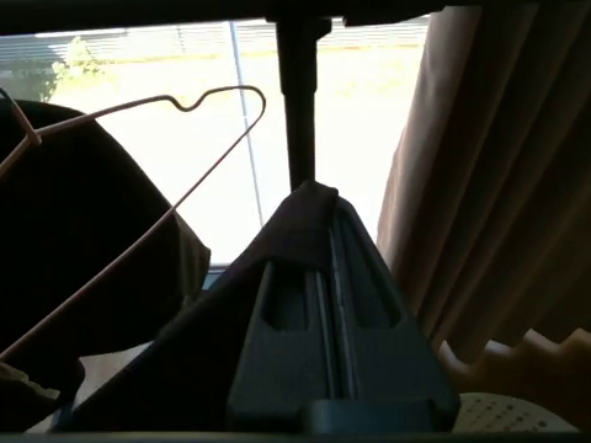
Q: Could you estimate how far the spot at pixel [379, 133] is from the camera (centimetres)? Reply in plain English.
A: 99.7 cm or so.
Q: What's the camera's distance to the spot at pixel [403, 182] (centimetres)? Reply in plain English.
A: 72.3 cm.
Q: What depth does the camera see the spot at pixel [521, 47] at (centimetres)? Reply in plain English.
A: Roughly 53.9 cm from the viewpoint.
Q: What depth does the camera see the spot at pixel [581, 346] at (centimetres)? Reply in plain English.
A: Maybe 129.7 cm.
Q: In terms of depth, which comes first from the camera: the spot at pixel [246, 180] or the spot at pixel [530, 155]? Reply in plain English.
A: The spot at pixel [530, 155], I think.
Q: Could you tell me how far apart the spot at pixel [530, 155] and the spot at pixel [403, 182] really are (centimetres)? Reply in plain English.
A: Straight line: 20.2 cm.
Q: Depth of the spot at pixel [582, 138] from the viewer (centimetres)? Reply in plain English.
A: Roughly 63.7 cm.
